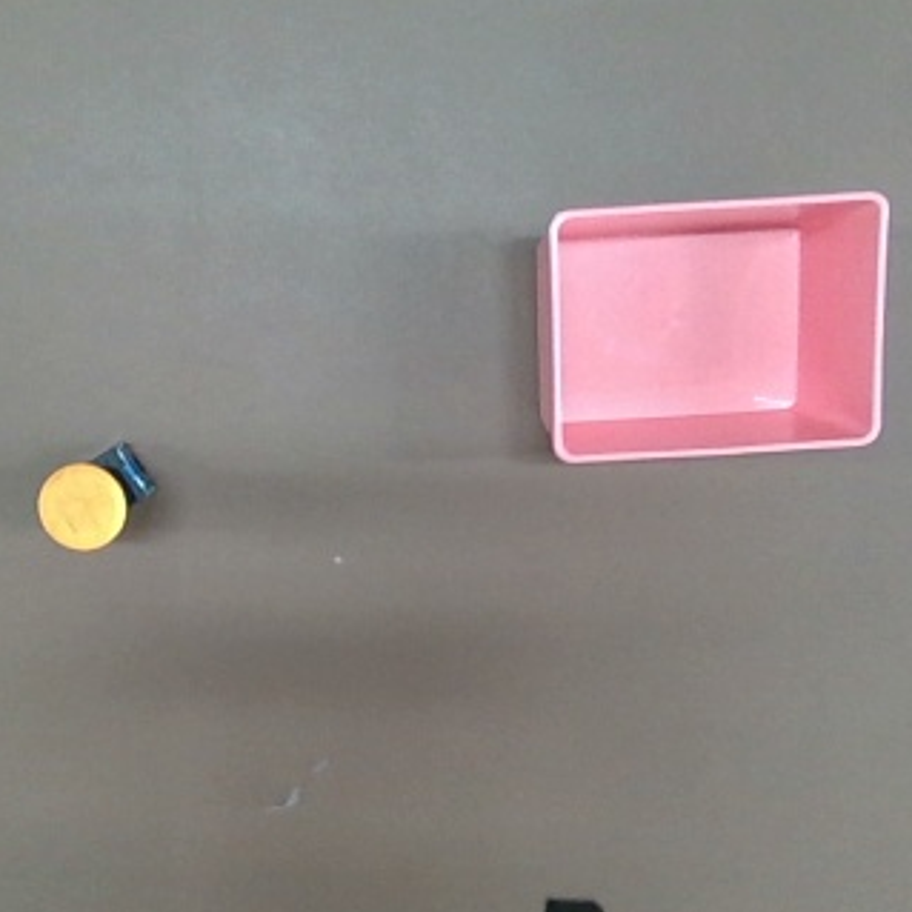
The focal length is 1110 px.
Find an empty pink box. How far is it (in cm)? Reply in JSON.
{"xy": [716, 321], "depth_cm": 54.5}
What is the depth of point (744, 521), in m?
0.567
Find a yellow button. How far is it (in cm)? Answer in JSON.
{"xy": [87, 504], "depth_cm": 49.0}
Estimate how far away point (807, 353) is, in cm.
53.9
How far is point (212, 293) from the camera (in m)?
0.549
